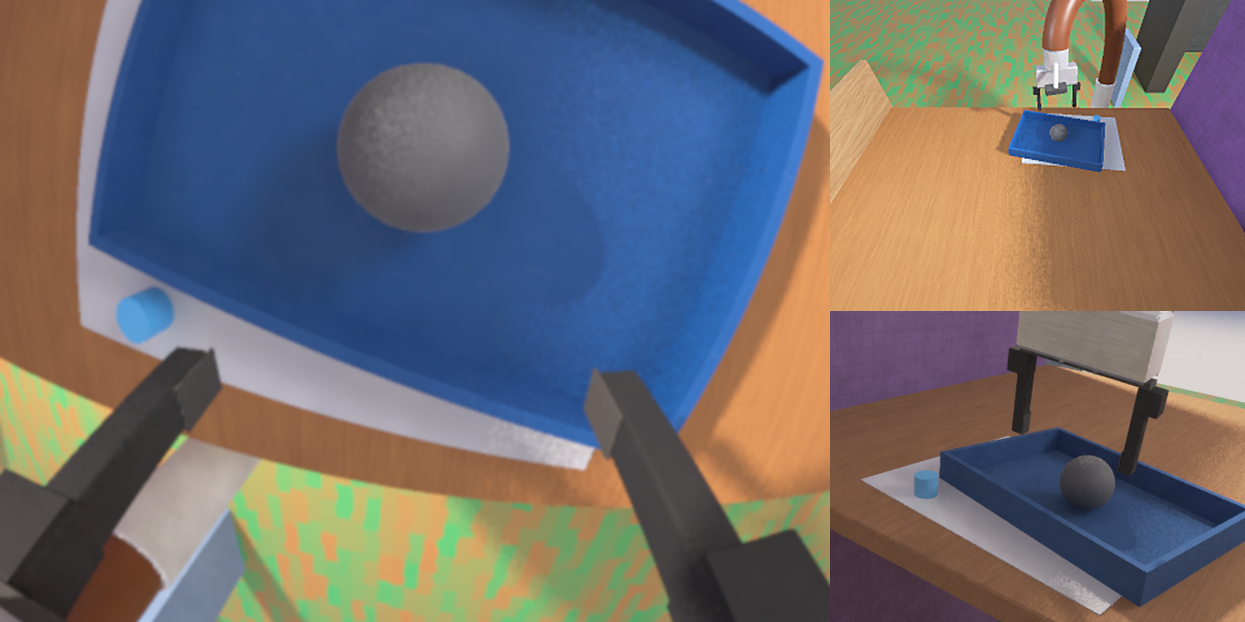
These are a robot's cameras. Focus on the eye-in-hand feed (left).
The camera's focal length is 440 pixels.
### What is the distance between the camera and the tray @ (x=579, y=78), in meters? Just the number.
0.167

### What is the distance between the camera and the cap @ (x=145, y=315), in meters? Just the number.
0.214

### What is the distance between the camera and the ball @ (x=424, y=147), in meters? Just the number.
0.127

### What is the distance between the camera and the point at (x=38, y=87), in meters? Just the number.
0.209

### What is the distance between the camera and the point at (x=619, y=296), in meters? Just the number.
0.195

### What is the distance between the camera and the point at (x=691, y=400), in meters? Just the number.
0.172

